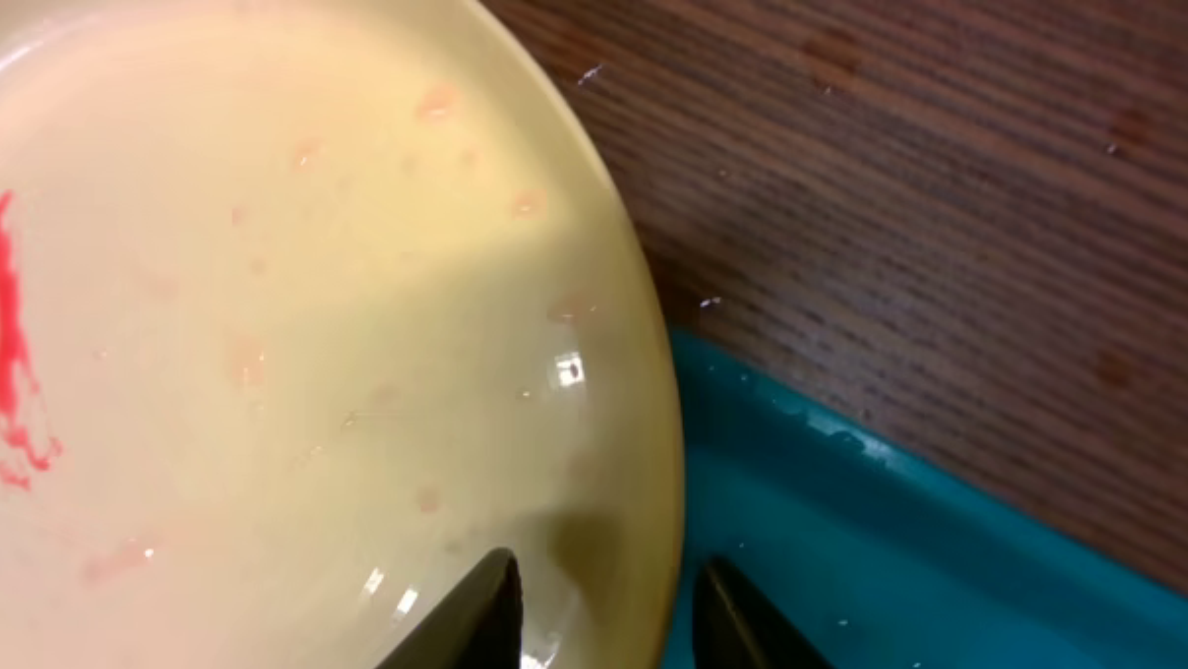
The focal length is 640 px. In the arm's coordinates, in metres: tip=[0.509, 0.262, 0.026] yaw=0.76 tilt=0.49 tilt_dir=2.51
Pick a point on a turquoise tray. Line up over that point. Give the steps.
Turquoise tray: at (956, 607)
Spot straight below the gripper: (614, 550)
Gap right in the picture: about 0.061 m
Gap up in the picture: about -0.008 m
Picture right, in the arm's axes = (cos(yaw), sin(yaw)) = (cos(0.76), sin(0.76)) = (0.725, 0.689)
Picture up, in the arm's axes = (-sin(yaw), cos(yaw)) = (-0.689, 0.725)
Move = gap right * picture right + gap up * picture up = 0.061 * (0.725, 0.689) + (-0.008) * (-0.689, 0.725) = (0.050, 0.036) m
New position = tip + move = (0.509, 0.262) + (0.050, 0.036) = (0.559, 0.298) m
Distance to move = sqrt(0.050^2 + 0.036^2) = 0.062 m
Lined up before moving (within 0.02 m)? 0.062 >= 0.02, so no
